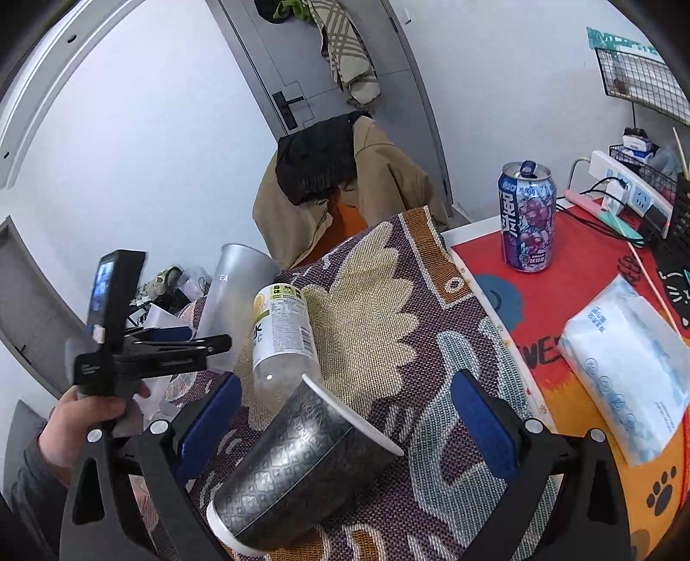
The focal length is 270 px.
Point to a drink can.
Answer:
(527,216)

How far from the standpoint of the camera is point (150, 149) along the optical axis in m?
1.082

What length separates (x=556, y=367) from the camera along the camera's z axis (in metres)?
0.168

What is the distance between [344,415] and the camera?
0.424ft

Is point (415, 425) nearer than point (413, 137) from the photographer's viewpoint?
Yes

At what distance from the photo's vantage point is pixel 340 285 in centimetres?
31.1

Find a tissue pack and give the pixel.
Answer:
(625,367)

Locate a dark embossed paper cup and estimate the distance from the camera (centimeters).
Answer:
(302,466), 12.2 centimeters

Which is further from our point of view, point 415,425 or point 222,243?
point 222,243

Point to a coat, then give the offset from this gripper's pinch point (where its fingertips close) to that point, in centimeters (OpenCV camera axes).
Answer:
[346, 190], offset (0.4, -32.8, 56.7)

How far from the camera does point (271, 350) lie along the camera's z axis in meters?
0.215

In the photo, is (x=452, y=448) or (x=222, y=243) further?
(x=222, y=243)

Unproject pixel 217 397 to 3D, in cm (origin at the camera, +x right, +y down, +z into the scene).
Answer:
(-4.9, 3.9, 8.9)

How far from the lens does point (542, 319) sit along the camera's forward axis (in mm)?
205

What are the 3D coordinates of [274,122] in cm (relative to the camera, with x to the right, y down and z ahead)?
(-37.9, -92.9, 117.2)

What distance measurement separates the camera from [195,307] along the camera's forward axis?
0.382 meters

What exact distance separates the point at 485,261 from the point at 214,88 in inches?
60.90

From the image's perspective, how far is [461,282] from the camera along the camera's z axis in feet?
0.863

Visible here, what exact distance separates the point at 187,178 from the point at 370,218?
4.219 ft

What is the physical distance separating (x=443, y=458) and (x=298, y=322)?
0.573 feet

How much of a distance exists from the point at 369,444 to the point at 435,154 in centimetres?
165.3
